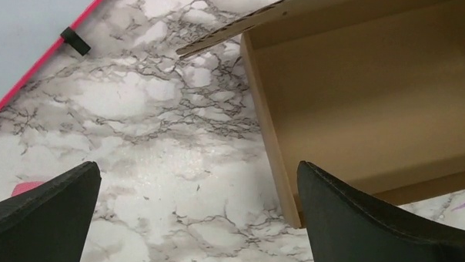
- need to line the fingers up with the box seen at (390,55), which way, left or right?
- Right.
- What's the approach distance from the fingertips to the box seen at (390,55)? (Unit: m)
- Approx. 0.201 m.
